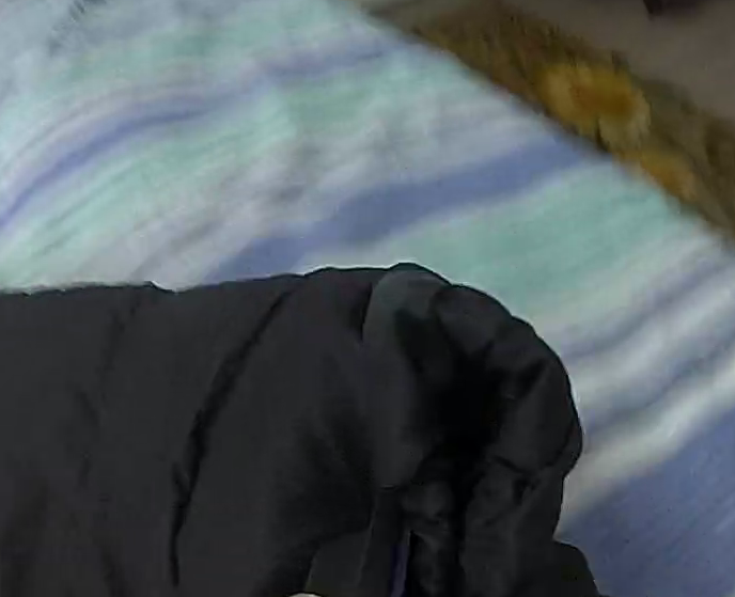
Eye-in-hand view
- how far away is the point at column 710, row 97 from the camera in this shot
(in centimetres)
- Somewhere near 114.8 cm.
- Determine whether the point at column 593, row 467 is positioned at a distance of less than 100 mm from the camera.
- no
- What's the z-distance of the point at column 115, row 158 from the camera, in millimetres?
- Roughly 404 mm from the viewpoint.
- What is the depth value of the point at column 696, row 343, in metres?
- It's 0.254 m away.
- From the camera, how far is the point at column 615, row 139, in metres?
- Around 1.126 m.
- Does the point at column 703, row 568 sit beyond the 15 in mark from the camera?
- no
